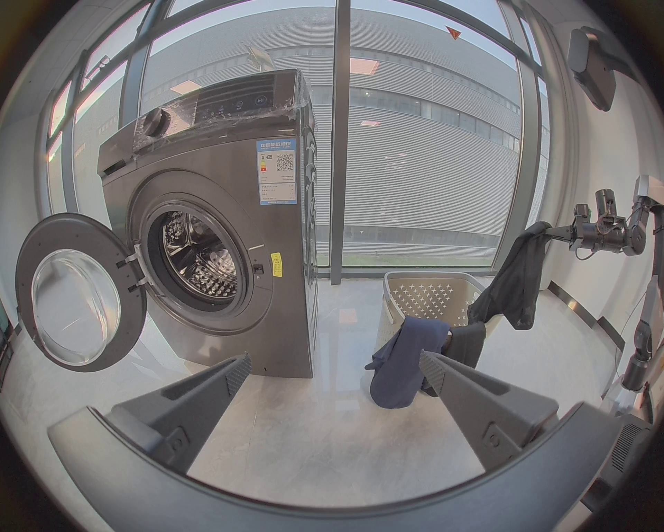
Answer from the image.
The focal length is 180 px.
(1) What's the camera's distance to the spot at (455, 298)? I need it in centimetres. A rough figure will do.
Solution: The spot at (455, 298) sits about 64 cm away.
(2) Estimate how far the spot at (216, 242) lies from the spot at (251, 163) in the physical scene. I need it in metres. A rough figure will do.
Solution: Around 0.52 m, point to point.
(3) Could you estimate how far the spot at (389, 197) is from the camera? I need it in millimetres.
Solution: About 1082 mm from the camera.
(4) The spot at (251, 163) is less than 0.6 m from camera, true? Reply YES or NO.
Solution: YES.
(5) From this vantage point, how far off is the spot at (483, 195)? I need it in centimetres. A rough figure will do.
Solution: Roughly 107 cm from the viewpoint.
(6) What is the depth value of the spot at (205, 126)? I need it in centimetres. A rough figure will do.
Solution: It's 22 cm away.
